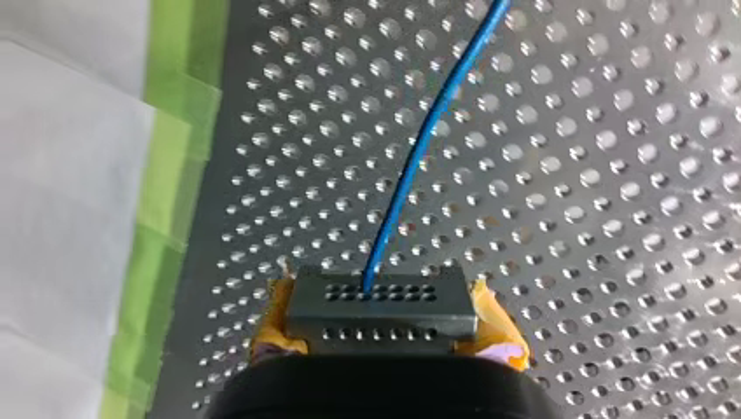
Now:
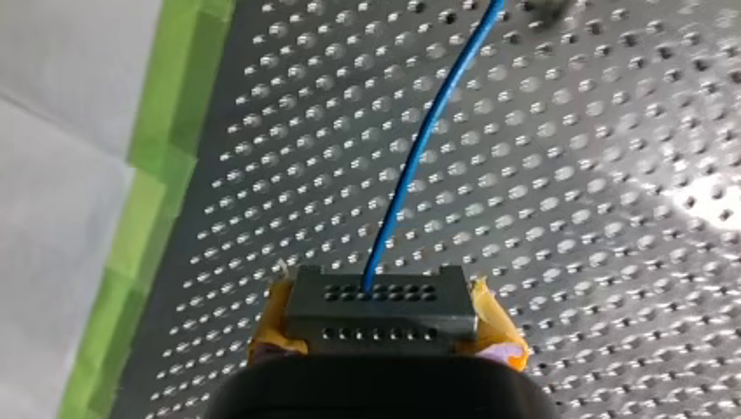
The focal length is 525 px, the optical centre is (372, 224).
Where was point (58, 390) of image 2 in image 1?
[103, 356]
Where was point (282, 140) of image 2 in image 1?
[317, 56]
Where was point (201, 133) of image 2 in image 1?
[223, 57]
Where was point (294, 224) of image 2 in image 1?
[339, 157]
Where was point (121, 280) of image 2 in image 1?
[154, 235]
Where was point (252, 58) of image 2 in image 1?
out of view
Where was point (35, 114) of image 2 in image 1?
[41, 55]
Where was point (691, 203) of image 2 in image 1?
out of view
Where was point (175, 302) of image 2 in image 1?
[214, 257]
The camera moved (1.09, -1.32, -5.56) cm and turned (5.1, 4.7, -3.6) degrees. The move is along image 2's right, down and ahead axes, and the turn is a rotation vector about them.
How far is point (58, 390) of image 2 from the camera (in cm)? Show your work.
Match in image 1: (103, 356)
Lens distortion: small
Without the rotation = (103, 356) rotated by (-5.1, -4.7, 3.6) degrees = (28, 395)
Shift in x = 28 - 58 = -30 px
Pixels from centre = 28 - 372 = -344 px
Depth = (focal length × move right - pixels from centre × move ahead) / shift = (525 × 1.09 - (-344) × (-5.56)) / (-30) = (572.25 - 1912.64) / (-30) = -1340.39 / (-30) = 44.7 cm
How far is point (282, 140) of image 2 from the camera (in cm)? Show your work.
Match in image 1: (317, 56)
Lens distortion: small
Without the rotation = (317, 56) rotated by (-5.1, -4.7, 3.6) degrees = (284, 100)
Shift in y = 100 - 140 = -40 px
Pixels from centre = 100 - 224 = -124 px
Depth = (focal length × move down - pixels from centre × move ahead) / shift = (525 × (-1.32) - (-124) × (-5.56)) / (-40) = (-693 - 689.44) / (-40) = -1382.44 / (-40) = 34.6 cm
